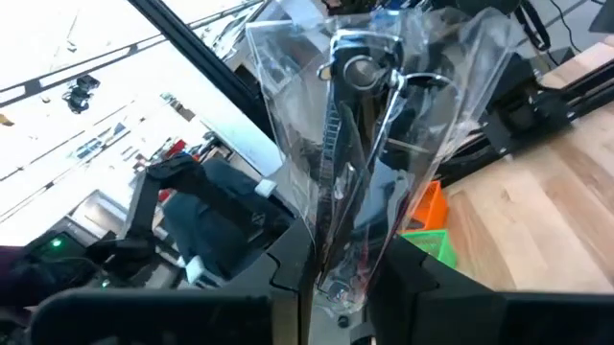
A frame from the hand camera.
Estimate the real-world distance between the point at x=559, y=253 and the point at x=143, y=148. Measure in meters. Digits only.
5.5

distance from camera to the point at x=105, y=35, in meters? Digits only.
3.4

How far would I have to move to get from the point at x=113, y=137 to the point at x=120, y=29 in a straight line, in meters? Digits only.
2.0

